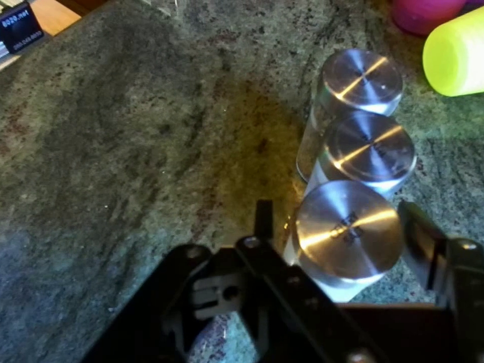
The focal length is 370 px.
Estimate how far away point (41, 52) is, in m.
0.30
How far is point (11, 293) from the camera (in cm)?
20.9
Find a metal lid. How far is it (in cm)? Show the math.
Position in the image: (347, 232)
Opposite edges: (291, 236), (401, 229)
Apparent size = sqrt((401 - 291)^2 + (236 - 229)^2) = 110 px
Physical size: about 4.3 cm
Distance = focal length * physical size / apparent size = 370 * 4.3 / 110 = 14.5 cm
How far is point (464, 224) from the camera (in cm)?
25.8
